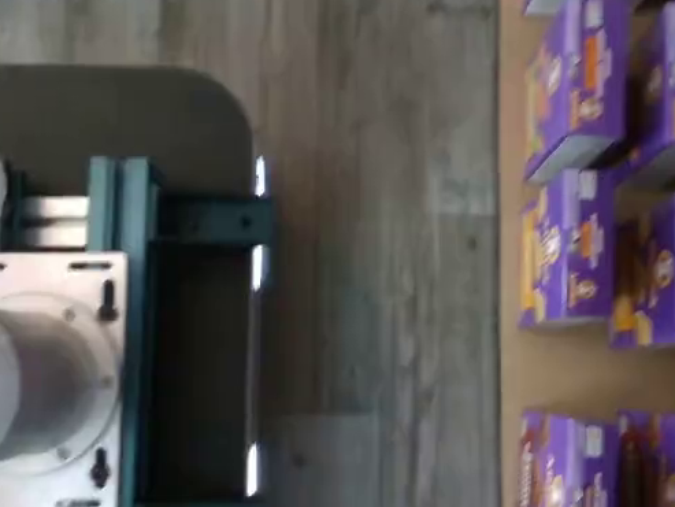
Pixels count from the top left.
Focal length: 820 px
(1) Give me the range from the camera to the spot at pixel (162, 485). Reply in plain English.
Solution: It's about 663mm away.
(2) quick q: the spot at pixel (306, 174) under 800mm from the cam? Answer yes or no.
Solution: No.
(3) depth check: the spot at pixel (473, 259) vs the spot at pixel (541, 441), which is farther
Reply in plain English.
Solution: The spot at pixel (473, 259) sits farther back.
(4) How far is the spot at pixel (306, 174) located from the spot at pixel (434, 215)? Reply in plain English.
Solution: 171mm or so.
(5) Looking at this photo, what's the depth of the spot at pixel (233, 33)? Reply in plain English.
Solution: I'd say 1071mm.
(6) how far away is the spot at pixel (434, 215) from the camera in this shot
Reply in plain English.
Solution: It's about 1033mm away.
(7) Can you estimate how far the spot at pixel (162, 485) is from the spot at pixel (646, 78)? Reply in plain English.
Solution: That's roughly 599mm.
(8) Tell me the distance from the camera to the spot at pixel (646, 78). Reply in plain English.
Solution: The depth is 825mm.
